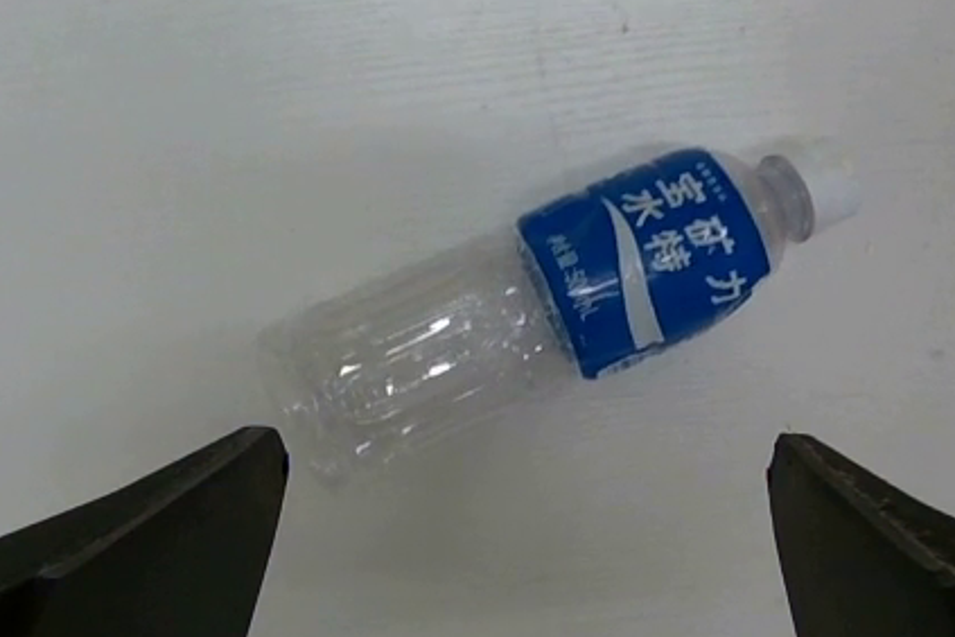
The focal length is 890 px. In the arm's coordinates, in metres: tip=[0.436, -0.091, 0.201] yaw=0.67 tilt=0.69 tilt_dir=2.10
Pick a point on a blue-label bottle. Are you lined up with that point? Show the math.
Blue-label bottle: at (572, 310)
Where the gripper would land, going straight down: (488, 297)
Offset right in the picture ≈ 0.024 m
Offset up in the picture ≈ 0.004 m
Picture right, in the arm's axes = (cos(yaw), sin(yaw)) = (cos(0.67), sin(0.67)) = (0.784, 0.621)
Picture up, in the arm's axes = (-sin(yaw), cos(yaw)) = (-0.621, 0.784)
Move = offset right × picture right + offset up × picture up = 0.024 × (0.784, 0.621) + 0.004 × (-0.621, 0.784) = (0.016, 0.018) m
Goal = tip + move = (0.436, -0.091) + (0.016, 0.018) = (0.452, -0.073) m
Distance to move = √(0.016² + 0.018²) = 0.024 m
Lined up (within 0.02 m)? 0.024 ≥ 0.02, so no
